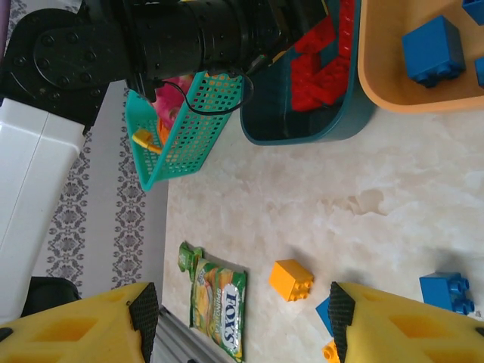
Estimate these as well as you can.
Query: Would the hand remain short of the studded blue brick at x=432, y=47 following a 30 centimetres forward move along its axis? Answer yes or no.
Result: No
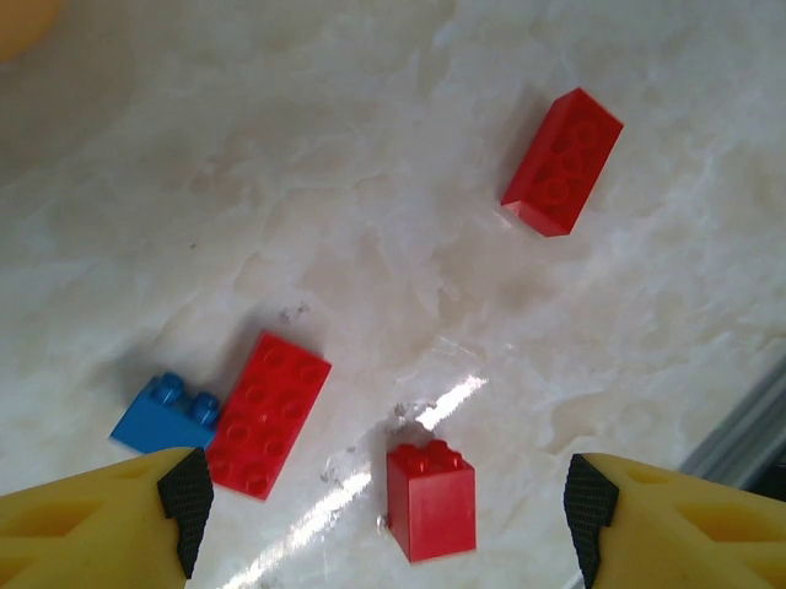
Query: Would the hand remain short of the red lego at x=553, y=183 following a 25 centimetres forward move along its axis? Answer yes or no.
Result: No
